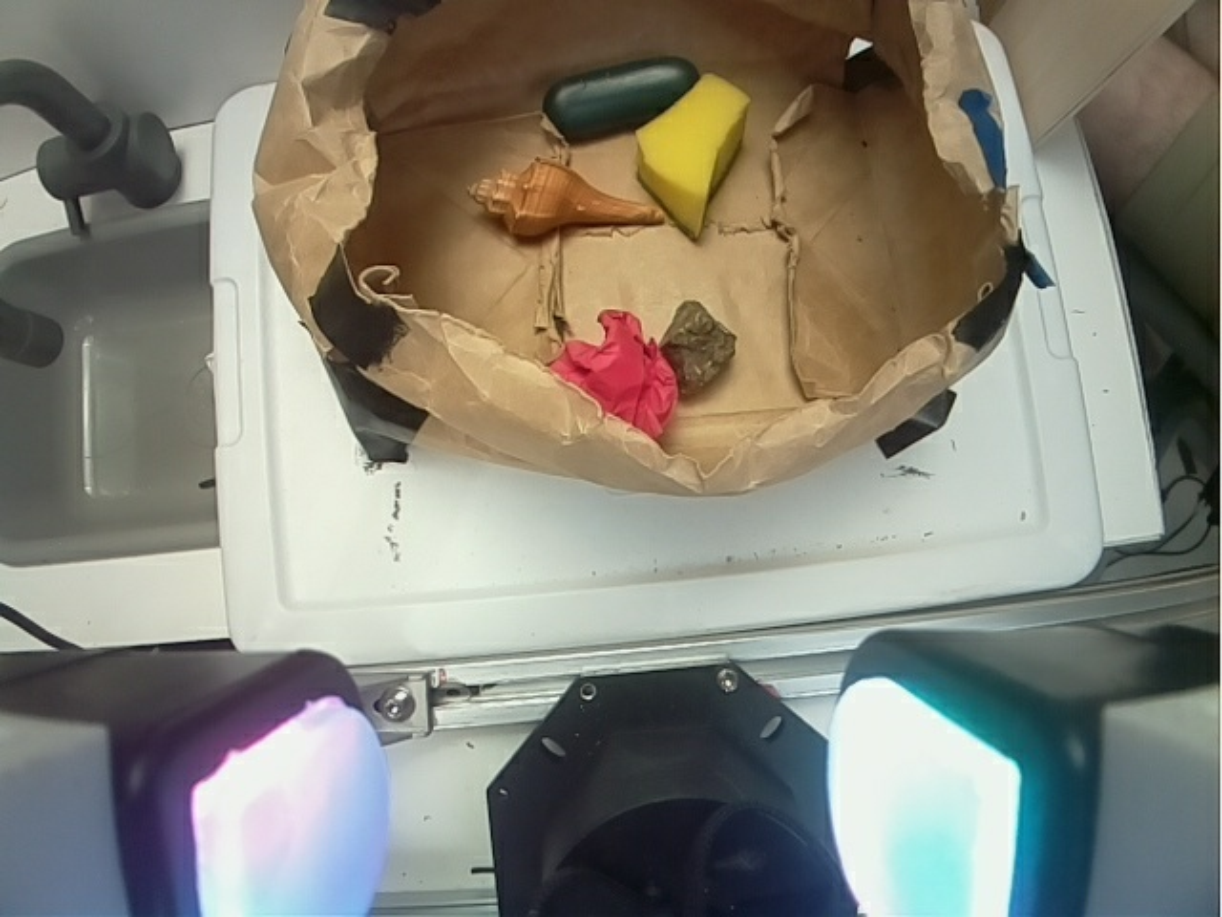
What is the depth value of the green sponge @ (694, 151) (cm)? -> About 26.5 centimeters from the camera.
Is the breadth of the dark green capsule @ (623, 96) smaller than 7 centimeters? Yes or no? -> Yes.
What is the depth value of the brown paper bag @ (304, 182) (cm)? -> 20.3 centimeters, roughly.
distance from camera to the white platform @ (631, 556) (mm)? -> The depth is 285 millimeters.
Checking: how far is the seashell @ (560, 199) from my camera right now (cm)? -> The depth is 27.3 centimeters.
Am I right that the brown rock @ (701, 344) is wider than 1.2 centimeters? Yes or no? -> Yes.
